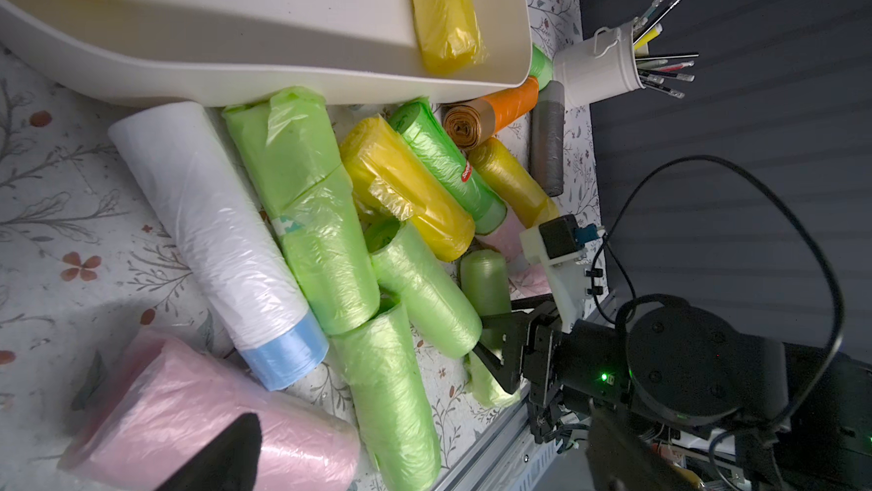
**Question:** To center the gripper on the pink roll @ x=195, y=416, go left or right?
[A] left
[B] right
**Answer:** A

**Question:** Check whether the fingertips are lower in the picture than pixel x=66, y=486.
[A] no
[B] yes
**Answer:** A

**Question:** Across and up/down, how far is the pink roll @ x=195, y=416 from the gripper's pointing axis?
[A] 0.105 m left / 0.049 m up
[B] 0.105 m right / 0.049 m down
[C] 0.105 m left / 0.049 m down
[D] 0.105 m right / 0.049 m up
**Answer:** C

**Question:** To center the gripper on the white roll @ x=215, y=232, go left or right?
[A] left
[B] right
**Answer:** A

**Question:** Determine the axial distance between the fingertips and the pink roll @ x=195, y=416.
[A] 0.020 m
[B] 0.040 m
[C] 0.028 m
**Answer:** B

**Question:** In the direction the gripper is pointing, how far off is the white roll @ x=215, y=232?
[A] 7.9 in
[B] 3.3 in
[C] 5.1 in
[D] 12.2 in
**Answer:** B

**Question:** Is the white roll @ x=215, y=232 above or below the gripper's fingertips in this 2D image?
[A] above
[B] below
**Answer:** A

